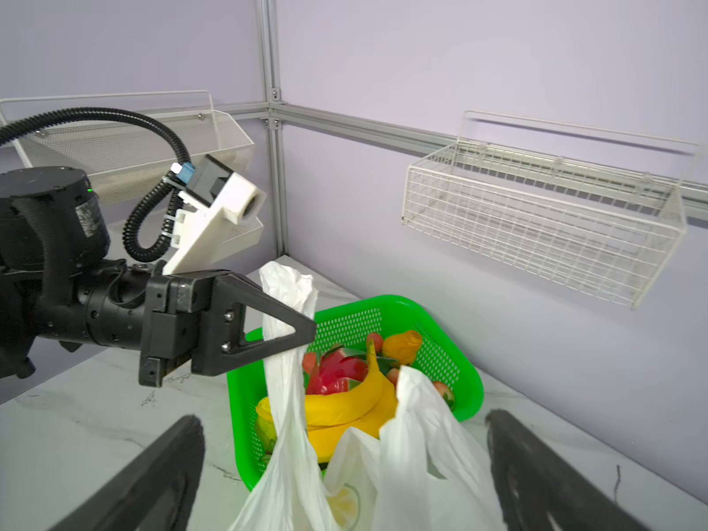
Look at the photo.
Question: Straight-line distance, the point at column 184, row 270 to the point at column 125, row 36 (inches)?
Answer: roughly 20.4 inches

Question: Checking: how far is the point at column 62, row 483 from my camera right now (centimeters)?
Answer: The point at column 62, row 483 sits about 41.2 centimeters away.

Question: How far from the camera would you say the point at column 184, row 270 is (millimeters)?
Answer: About 215 millimeters.

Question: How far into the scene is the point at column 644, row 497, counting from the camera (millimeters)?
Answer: The camera is 462 millimeters from the point at column 644, row 497.

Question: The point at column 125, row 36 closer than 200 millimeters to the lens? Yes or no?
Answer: no

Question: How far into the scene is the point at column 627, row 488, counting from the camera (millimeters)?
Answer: 470 millimeters or so.

